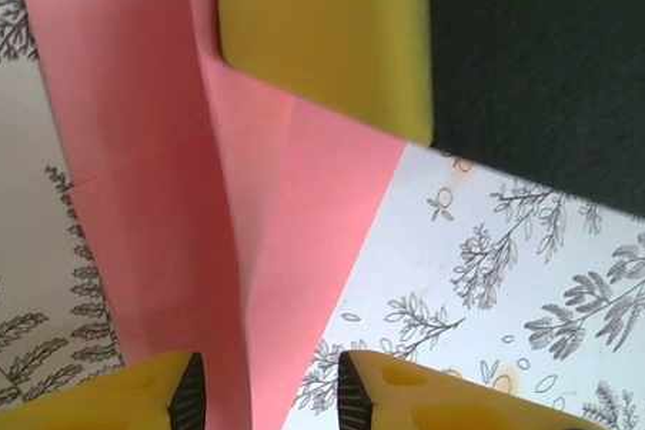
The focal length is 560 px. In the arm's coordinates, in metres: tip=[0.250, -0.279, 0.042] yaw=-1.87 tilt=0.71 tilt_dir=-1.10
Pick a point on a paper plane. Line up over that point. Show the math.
Paper plane: at (144, 113)
Spot straight below the gripper: (203, 337)
Error right in the image: about -0.013 m
Error up in the image: about 0.046 m
Image right, in the arm's axes = (cos(yaw), sin(yaw)) = (cos(-1.87), sin(-1.87)) = (-0.295, -0.956)
Image up, in the arm's axes = (-sin(yaw), cos(yaw)) = (0.956, -0.295)
Move = error right * image right + error up * image up = -0.013 * (-0.295, -0.956) + 0.046 * (0.956, -0.295) = (0.048, -0.001) m
Goal = tip + move = (0.250, -0.279) + (0.048, -0.001) = (0.298, -0.280) m
Length of the move = sqrt(0.048^2 + (-0.001)^2) = 0.048 m
Lined up before moving (within 0.02 m)? 0.048 >= 0.02, so no
